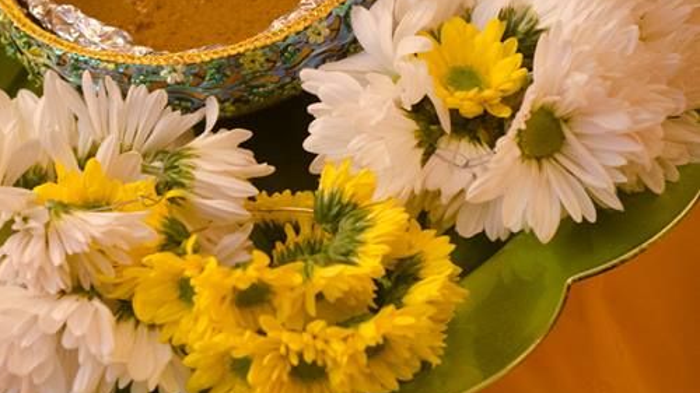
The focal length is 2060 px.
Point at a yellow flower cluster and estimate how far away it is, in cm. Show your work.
Pixel: (305, 304)
Opposite edges: (163, 337), (454, 265)
Size in pixels = √((454 − 163)² + (337 − 265)²) = 300 px
Physical size ≈ 11.0 cm
Distance = focal length × physical size ÷ size in pixels = 2060 × 11.0 ÷ 300 = 75.5 cm
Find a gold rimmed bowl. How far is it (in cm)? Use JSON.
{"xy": [238, 59], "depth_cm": 84.0}
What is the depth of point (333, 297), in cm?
74.7
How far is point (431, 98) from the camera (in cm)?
79.1
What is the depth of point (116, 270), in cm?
78.0
